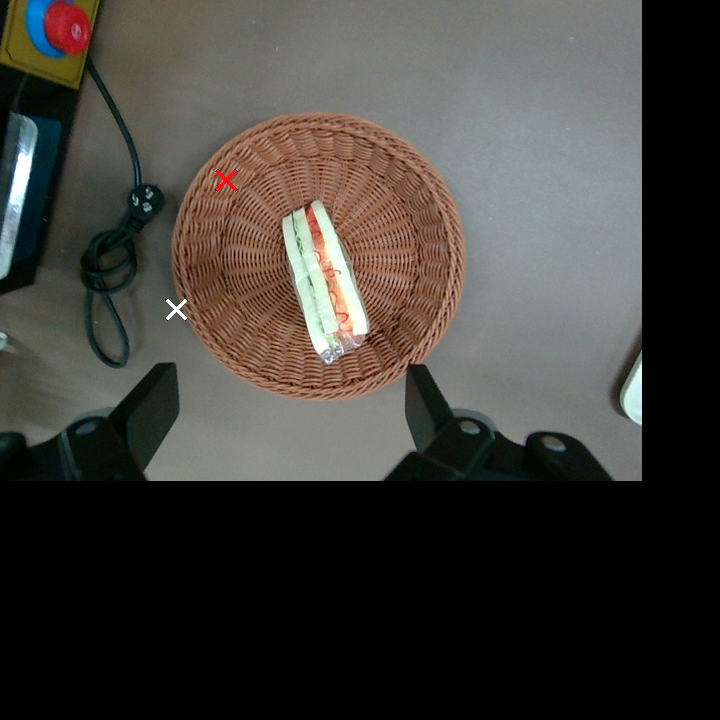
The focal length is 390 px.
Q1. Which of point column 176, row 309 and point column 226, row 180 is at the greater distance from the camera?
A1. Point column 176, row 309.

